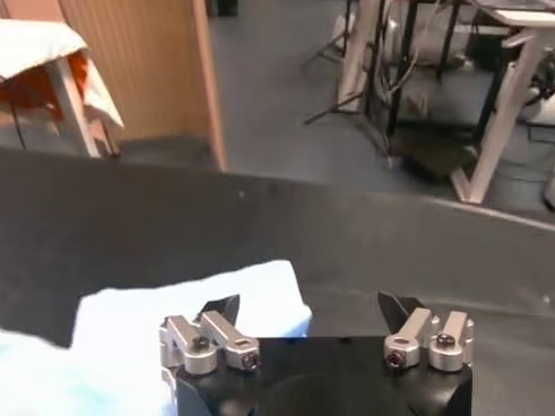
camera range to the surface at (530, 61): 46.1 inches
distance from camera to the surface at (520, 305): 10.9 inches
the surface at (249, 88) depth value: 105.7 inches
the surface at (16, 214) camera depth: 14.7 inches
